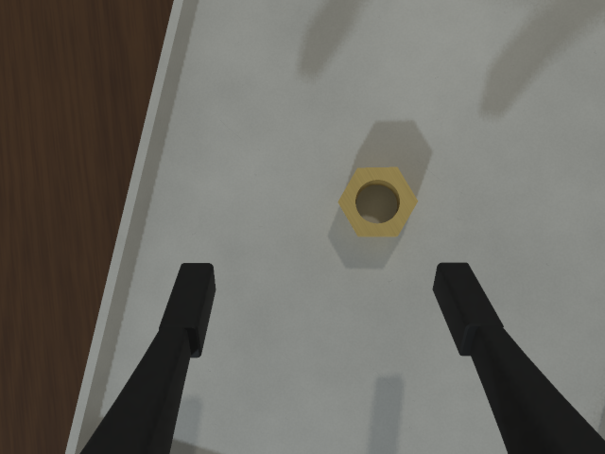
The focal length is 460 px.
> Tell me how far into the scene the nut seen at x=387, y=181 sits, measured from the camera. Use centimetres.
Its depth is about 17.2 centimetres.
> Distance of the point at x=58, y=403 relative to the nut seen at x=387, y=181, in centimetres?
roughly 17.1 centimetres
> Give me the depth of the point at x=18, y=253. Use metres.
Roughly 0.208 metres.
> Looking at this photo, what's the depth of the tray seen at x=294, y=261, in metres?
That's 0.189 metres.
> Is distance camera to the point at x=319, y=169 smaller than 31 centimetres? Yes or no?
Yes.
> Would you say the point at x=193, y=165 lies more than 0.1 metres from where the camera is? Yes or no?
Yes.
